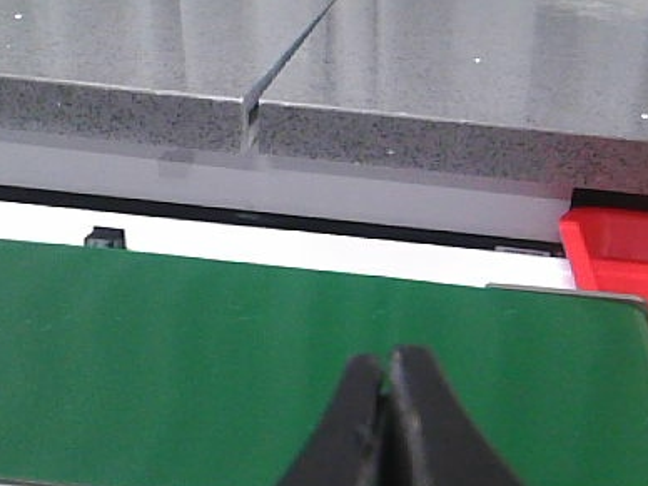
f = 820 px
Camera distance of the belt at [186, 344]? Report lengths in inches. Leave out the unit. 13.3
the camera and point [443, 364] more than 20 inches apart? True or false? False.
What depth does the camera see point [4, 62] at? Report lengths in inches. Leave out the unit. 22.8
